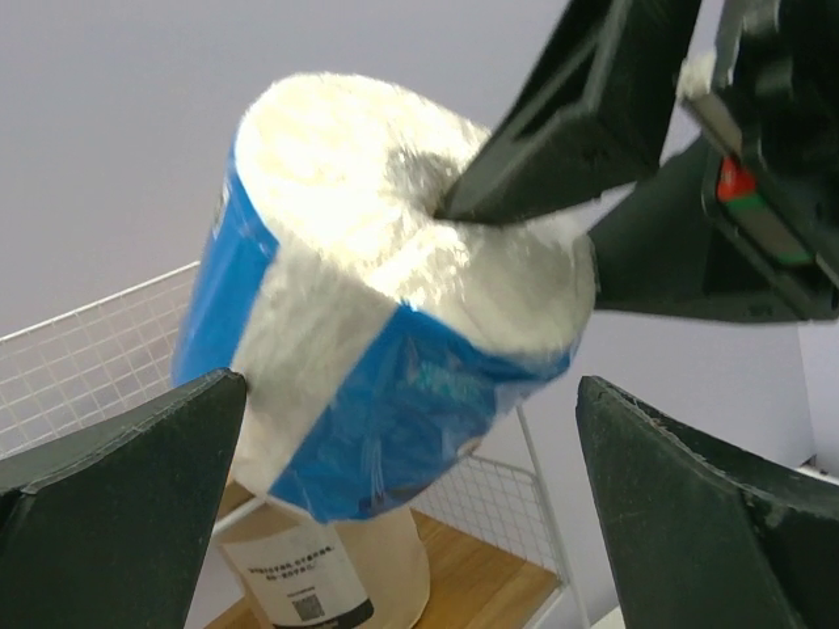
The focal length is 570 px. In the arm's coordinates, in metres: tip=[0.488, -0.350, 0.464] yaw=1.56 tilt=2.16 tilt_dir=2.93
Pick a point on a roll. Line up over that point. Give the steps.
Roll: pixel (386, 315)
Where the gripper would land: (407, 385)
Error right in the picture ≈ 0.004 m
Error up in the picture ≈ -0.024 m (measured in the arm's xy plane; from this camera angle, the point appears above the landing spot)
Picture right, in the arm's axes = (cos(yaw), sin(yaw)) = (cos(1.56), sin(1.56)) = (0.011, 1.000)
Picture up, in the arm's axes = (-sin(yaw), cos(yaw)) = (-1.000, 0.011)
Move = error right × picture right + error up × picture up = 0.004 × (0.011, 1.000) + (-0.024) × (-1.000, 0.011) = (0.024, 0.004) m
Target = tip + move = (0.488, -0.350) + (0.024, 0.004) = (0.512, -0.346) m
Distance to move = √(0.024² + 0.004²) = 0.024 m
Lined up before moving (within 0.02 m)? 0.024 ≥ 0.02, so no
